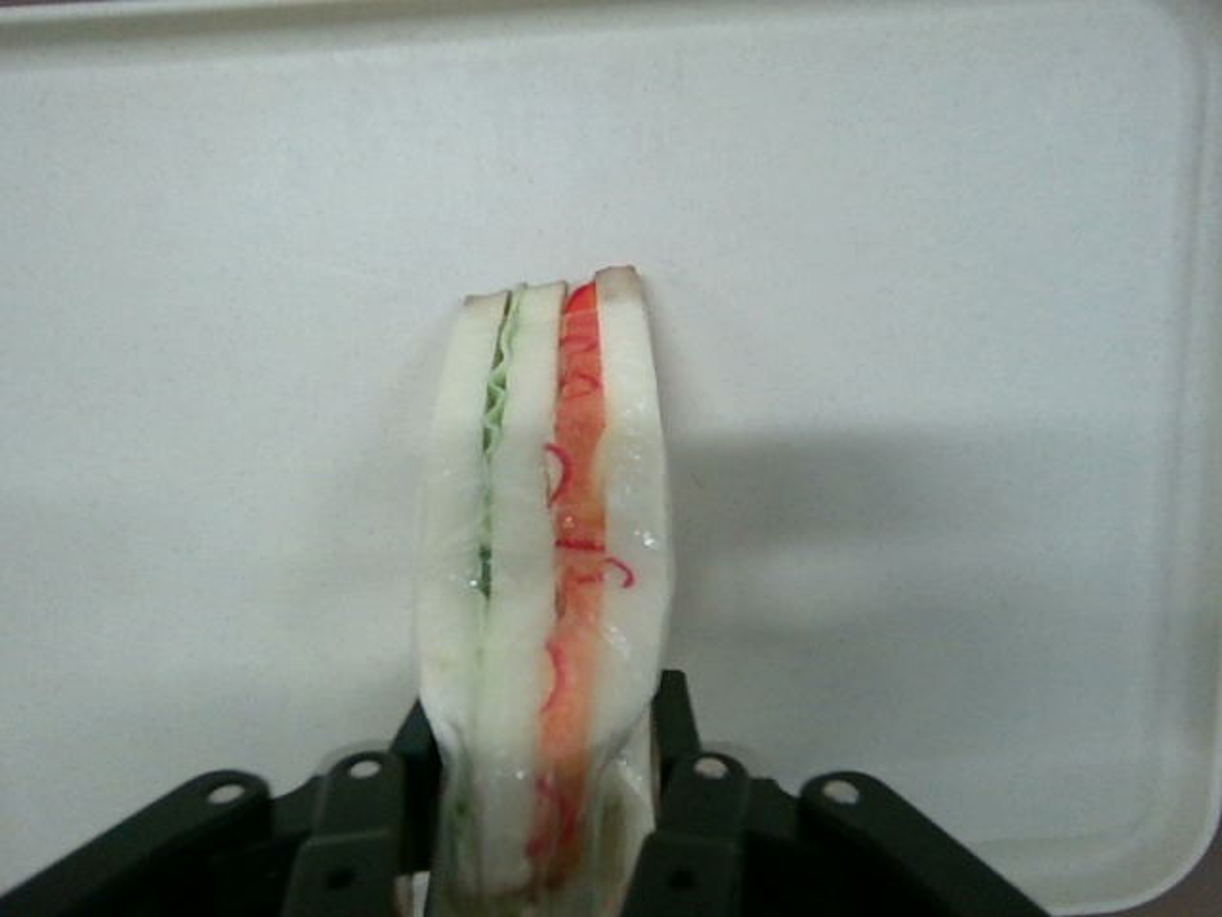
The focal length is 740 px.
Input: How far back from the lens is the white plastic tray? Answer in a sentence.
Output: It's roughly 19.8cm from the lens.
